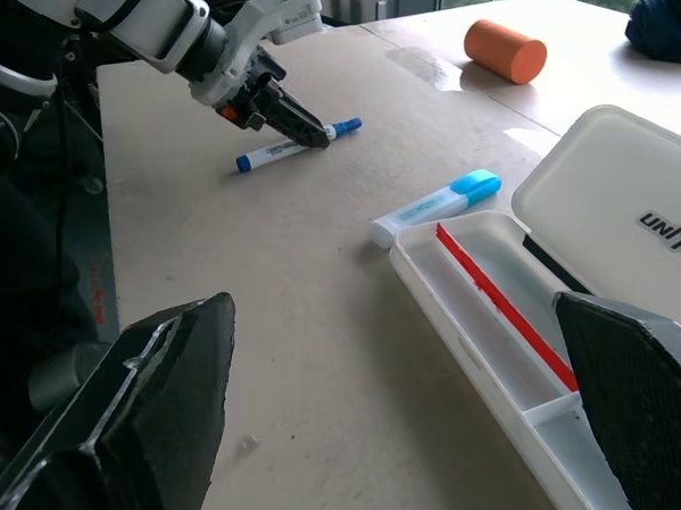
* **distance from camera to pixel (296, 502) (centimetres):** 18.5
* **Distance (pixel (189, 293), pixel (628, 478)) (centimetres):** 24.6
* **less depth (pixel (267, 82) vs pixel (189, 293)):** pixel (189, 293)
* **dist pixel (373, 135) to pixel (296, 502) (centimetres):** 31.8
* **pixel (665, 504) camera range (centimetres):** 6.5
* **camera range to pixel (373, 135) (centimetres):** 41.4
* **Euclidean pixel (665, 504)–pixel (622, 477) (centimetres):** 1.0
